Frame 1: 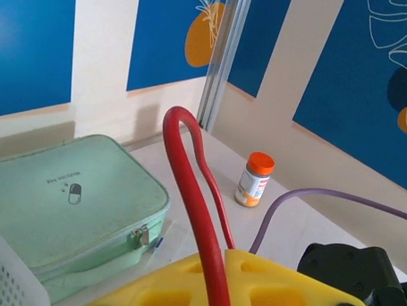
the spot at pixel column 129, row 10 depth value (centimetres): 63.4
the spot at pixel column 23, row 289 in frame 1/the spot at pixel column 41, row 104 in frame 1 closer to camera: spot at pixel column 23, row 289 in frame 1
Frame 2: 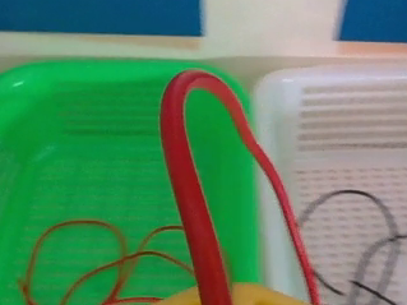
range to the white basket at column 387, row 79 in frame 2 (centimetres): 46.7
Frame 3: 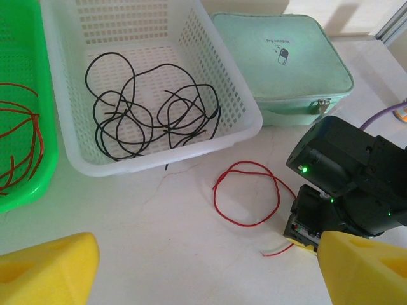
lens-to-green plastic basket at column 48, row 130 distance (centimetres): 30.1
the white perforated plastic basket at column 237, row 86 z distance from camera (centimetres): 39.1
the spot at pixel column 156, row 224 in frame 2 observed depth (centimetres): 48.8
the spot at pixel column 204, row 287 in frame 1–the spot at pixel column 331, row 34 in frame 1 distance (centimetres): 74.1
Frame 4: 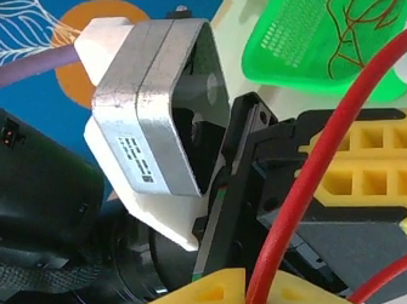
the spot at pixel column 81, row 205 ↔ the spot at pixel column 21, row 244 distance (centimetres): 2.7
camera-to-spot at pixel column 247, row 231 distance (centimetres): 15.8
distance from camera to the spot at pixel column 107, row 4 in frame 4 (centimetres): 66.7
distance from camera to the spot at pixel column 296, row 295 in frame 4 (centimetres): 8.1
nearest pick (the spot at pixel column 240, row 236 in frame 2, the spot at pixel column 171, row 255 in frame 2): spot at pixel column 240, row 236 in frame 2
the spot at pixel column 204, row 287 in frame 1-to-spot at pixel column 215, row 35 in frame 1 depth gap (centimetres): 78.3
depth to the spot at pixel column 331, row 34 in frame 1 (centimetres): 70.8
